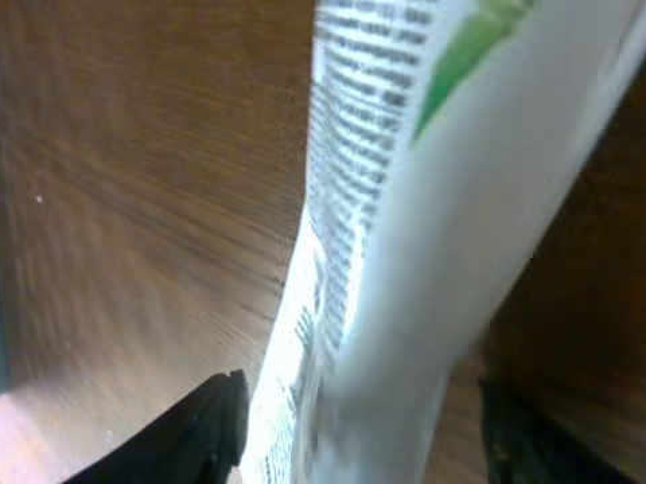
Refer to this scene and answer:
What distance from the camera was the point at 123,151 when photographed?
0.185m

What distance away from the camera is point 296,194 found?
0.410ft

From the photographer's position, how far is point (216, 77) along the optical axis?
0.139 metres

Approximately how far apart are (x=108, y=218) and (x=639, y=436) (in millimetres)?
206

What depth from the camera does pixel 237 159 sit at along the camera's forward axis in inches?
5.47

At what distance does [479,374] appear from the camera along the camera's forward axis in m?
0.097

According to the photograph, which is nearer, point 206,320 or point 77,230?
point 206,320

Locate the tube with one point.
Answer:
[442,230]

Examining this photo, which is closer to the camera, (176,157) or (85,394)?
(176,157)

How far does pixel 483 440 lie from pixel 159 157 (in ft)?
0.468

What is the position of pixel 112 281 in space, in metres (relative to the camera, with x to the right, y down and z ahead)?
(-0.098, 0.019, 0.213)

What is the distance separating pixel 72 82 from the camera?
0.671 feet

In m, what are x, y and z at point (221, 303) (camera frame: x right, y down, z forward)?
(-0.036, 0.022, 0.158)

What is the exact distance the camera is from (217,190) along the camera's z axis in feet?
0.487

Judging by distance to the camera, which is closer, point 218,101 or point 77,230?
point 218,101

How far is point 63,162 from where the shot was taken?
0.738ft
